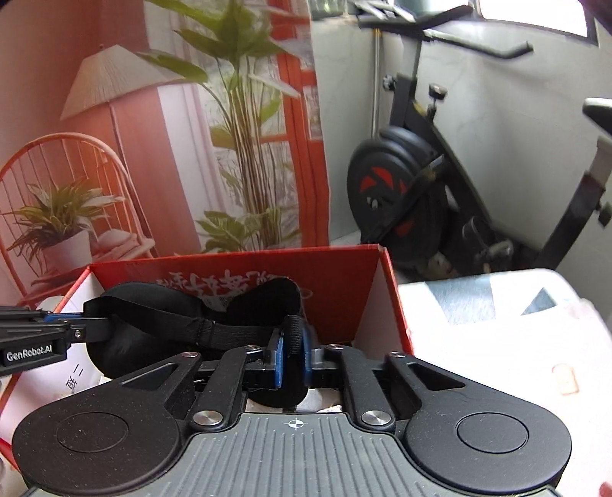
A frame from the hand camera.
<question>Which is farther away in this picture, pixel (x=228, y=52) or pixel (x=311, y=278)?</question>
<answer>pixel (x=228, y=52)</answer>
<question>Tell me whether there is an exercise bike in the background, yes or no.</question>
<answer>Yes, there is.</answer>
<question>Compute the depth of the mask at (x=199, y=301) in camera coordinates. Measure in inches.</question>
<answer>10.4</answer>
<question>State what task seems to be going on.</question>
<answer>Moving a soft black strapped item into or out of a box.</answer>
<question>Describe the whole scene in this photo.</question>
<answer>A black and grey gripper reaches into an open red box with a white interior, where there is a soft black item with a strap. Behind the box is a backdrop showing a lamp, a chair and potted plants. A dark exercise bike stands against a pale wall to the right.</answer>
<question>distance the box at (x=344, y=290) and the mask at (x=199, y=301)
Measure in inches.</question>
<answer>5.4</answer>
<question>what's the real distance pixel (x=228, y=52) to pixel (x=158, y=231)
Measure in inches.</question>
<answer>18.3</answer>
